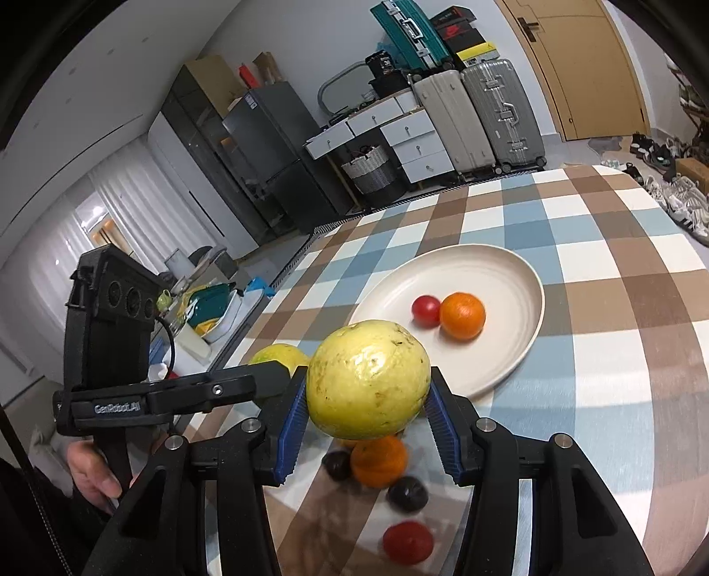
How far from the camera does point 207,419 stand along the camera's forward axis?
377mm

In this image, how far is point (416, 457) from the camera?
195mm

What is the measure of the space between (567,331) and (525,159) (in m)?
2.00

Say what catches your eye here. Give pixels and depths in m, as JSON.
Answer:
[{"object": "orange", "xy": [463, 315], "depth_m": 0.236}, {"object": "paler yellow guava", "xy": [368, 381], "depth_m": 0.097}, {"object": "red tomato", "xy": [425, 310], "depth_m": 0.278}, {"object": "plate", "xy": [500, 270], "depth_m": 0.284}]

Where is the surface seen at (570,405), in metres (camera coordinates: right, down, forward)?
(0.155, 0.075, 0.155)

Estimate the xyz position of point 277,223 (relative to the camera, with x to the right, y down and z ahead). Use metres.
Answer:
(-1.114, -1.043, 3.146)

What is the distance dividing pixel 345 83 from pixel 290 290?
236.7 centimetres

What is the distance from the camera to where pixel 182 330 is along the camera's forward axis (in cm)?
74.1

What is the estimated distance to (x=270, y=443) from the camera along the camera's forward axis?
0.07 meters

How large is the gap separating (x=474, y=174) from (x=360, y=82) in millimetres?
1310

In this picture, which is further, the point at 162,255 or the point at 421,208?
the point at 162,255

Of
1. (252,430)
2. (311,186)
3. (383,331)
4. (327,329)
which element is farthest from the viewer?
(311,186)

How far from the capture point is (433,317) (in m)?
0.28

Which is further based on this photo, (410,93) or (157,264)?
(157,264)

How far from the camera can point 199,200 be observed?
307.3 centimetres

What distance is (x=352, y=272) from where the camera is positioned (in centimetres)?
48.2

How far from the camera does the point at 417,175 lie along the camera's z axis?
1.98m

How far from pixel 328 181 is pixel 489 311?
2.49 metres
